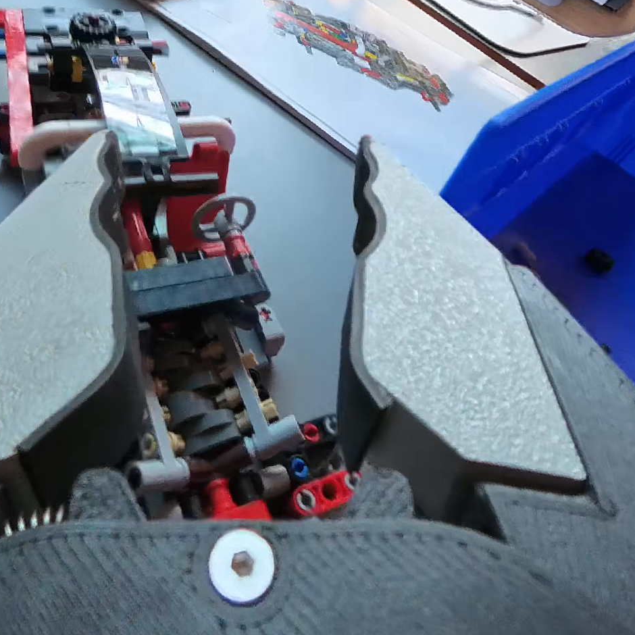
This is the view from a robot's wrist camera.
depth reading for the point at (334, 525)	6.0 cm
the point at (334, 525) distance from the point at (207, 438)	10.8 cm
more distant: the point at (207, 438) or the point at (607, 330)	the point at (607, 330)
